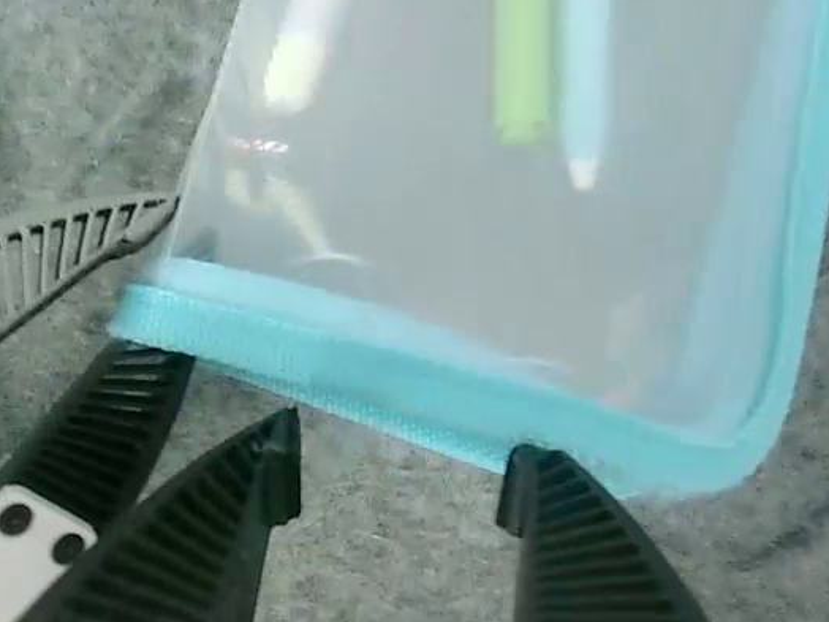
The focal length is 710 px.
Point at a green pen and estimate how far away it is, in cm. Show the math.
Pixel: (524, 38)
Edge pixels: (494, 45), (551, 45)
Size in the image = 551 - 494 = 57 px
Actual size ~ 1.7 cm
Depth = focal length * actual size / size in the image = 710 * 1.7 / 57 = 21.2 cm
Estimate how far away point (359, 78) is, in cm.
21.6
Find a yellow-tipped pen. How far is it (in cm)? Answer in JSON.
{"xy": [301, 46], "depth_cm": 21.3}
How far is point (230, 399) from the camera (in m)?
0.242
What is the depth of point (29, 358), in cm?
24.0
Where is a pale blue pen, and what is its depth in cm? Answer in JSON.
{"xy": [587, 76], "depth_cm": 21.9}
